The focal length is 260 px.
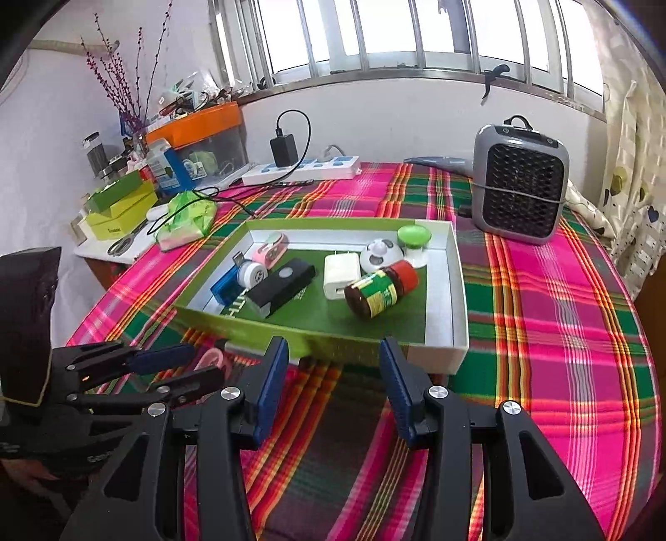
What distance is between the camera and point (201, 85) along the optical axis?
0.51 metres

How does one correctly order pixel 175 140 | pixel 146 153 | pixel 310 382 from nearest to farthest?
pixel 310 382 → pixel 175 140 → pixel 146 153

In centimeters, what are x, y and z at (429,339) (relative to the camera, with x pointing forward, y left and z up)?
(17.9, -7.4, -4.5)

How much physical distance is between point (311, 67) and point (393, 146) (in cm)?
31.0

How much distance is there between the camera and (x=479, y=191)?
0.24 meters

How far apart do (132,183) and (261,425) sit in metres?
0.67

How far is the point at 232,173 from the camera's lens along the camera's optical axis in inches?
26.14

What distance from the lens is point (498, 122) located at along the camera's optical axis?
431 millimetres

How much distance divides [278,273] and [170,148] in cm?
59.5

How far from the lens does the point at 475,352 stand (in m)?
0.16

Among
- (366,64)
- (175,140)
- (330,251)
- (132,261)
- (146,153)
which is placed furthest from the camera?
(146,153)

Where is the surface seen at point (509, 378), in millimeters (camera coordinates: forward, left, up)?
(139, -127, -70)

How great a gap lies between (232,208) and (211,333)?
29.6cm

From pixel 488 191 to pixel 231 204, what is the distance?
42.5 centimetres

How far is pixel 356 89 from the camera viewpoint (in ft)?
1.66

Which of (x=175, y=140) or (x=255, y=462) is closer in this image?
(x=255, y=462)

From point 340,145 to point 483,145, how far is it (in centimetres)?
48.5

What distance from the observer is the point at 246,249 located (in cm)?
30.5

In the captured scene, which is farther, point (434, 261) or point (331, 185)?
point (331, 185)

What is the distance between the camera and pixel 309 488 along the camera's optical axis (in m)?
0.11

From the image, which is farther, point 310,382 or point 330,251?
point 330,251

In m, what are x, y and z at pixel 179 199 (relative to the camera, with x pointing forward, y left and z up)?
(0.394, 0.277, 0.147)

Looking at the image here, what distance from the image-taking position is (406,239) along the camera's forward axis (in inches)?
8.89
